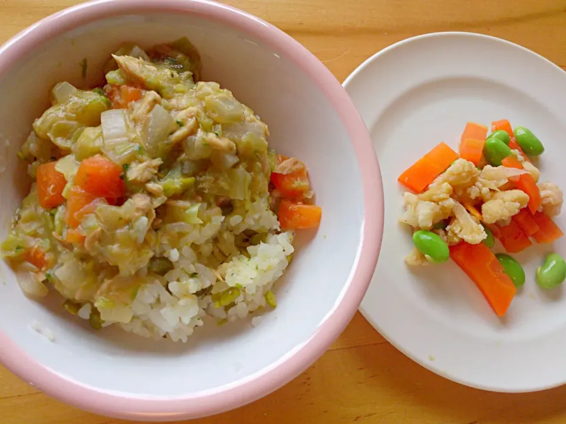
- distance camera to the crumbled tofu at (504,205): 0.319 m
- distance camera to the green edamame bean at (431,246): 0.306 m
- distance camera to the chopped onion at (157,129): 0.238 m
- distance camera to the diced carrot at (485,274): 0.314 m
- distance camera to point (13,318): 0.231 m
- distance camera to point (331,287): 0.246 m
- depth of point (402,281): 0.312 m
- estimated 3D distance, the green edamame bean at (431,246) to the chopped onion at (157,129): 0.126 m
